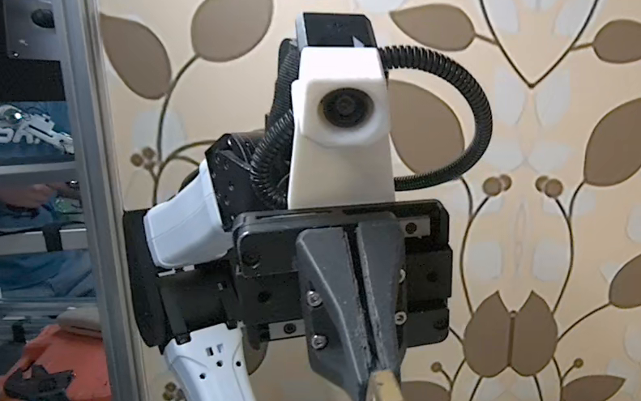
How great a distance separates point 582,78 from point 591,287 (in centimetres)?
29.8

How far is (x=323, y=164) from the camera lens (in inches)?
10.06

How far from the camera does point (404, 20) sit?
2.389ft

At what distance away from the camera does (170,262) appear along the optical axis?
568 millimetres

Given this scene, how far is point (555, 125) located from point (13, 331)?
1163 millimetres

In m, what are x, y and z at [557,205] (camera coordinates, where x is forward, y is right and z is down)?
(0.746, 0.347, 0.004)

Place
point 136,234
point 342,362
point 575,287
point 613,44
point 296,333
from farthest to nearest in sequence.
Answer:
point 575,287 > point 613,44 > point 136,234 > point 296,333 > point 342,362

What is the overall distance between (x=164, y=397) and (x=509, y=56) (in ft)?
2.218

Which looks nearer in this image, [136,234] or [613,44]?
[136,234]

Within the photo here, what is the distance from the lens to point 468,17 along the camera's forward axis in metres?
0.715

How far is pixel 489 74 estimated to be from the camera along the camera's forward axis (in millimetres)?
725

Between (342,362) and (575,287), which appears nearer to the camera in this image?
(342,362)

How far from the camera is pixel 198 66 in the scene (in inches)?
30.66

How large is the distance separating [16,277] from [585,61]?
1.328 meters

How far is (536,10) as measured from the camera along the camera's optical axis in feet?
2.294

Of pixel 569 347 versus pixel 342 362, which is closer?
pixel 342 362

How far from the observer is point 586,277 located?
29.99 inches

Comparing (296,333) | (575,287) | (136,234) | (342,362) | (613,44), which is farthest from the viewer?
(575,287)

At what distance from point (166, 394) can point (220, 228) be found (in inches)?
19.79

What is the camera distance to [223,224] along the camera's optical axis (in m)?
0.430

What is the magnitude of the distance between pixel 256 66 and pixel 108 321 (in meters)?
0.378

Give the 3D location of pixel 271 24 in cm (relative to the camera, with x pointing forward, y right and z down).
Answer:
(75.5, -4.8, -20.5)

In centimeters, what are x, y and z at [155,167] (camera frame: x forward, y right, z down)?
(81.5, -19.7, -3.7)
